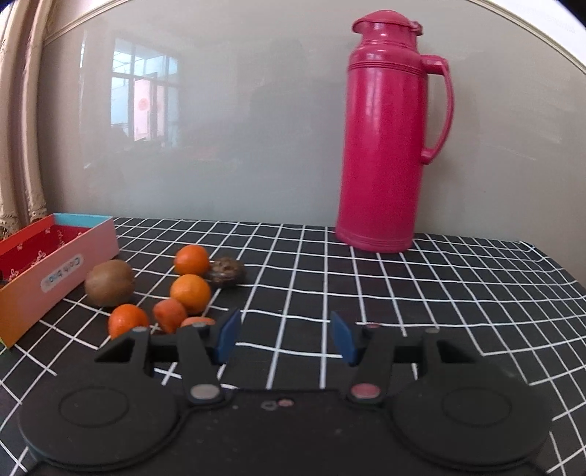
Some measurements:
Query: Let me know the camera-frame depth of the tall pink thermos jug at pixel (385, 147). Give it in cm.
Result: 35.3 cm.
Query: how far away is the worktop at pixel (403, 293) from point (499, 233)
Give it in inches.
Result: 15.6 in.
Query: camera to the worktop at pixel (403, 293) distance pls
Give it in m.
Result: 0.304 m.
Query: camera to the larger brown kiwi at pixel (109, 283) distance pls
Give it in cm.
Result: 23.4 cm.
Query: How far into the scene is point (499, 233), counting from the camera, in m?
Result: 0.482 m.
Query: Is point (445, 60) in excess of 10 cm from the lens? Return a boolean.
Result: True
